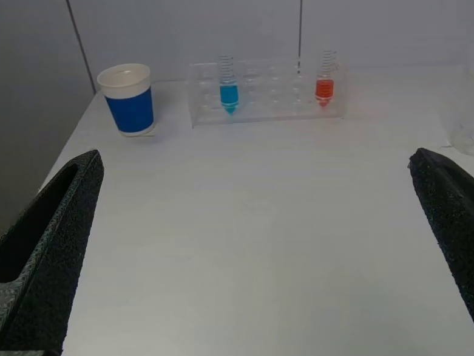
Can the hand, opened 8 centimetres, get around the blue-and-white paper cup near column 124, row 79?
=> yes
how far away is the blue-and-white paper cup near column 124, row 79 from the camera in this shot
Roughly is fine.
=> about 59 centimetres
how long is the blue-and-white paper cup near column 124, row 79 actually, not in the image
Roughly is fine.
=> about 11 centimetres
